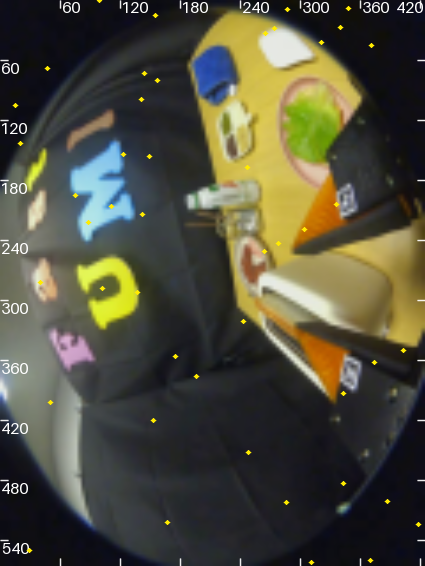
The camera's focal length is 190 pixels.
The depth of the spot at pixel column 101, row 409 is 75 centimeters.
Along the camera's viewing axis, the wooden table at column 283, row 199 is 38 centimeters out.
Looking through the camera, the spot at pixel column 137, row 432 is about 65 centimeters away.
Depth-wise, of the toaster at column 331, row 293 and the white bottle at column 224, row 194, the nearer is the toaster.
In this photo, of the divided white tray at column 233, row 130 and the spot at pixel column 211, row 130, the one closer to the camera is the divided white tray at column 233, row 130.
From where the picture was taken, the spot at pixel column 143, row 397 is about 84 centimeters away.
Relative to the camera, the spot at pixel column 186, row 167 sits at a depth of 69 centimeters.
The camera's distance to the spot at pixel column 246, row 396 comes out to 76 centimeters.
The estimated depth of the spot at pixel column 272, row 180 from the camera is 39 centimeters.
